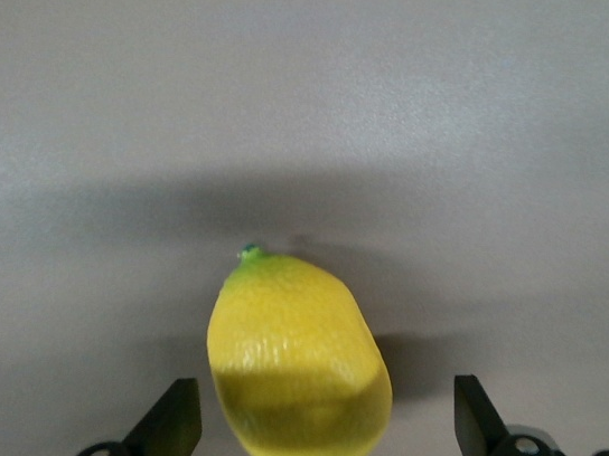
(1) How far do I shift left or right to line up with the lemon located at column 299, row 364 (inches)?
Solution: 0.3 inches left
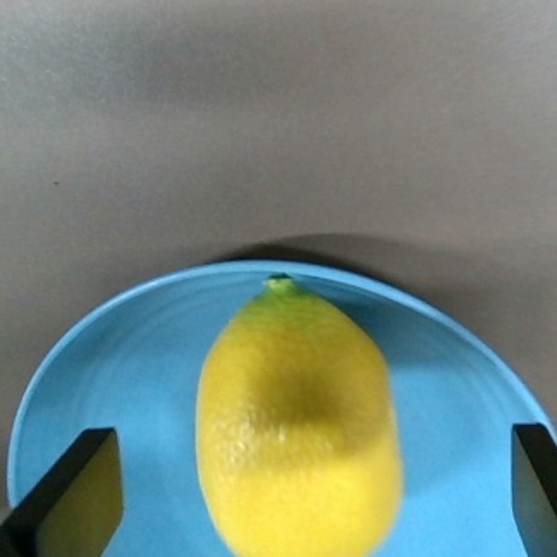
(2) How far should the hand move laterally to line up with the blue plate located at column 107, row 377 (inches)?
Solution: 3.1 inches left
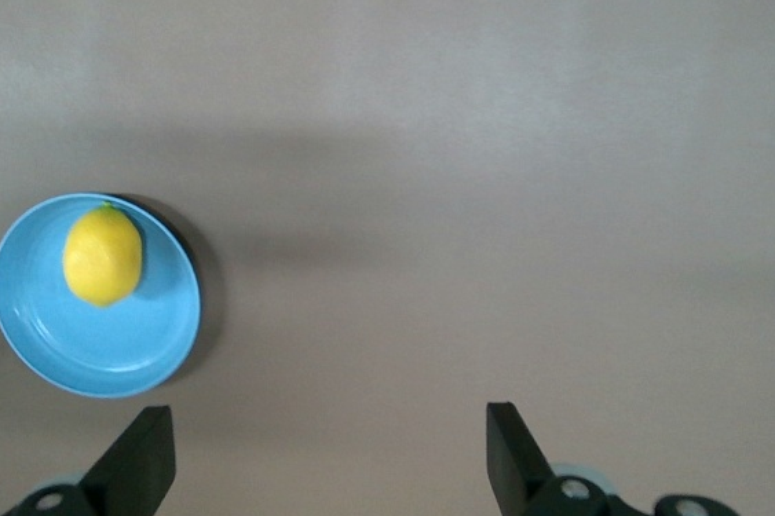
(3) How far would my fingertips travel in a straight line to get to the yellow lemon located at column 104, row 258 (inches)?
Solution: 14.0 inches
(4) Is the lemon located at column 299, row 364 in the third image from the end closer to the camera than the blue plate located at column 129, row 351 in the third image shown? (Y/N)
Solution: Y
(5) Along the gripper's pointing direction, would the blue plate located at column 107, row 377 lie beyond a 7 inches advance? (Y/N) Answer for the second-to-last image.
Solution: N
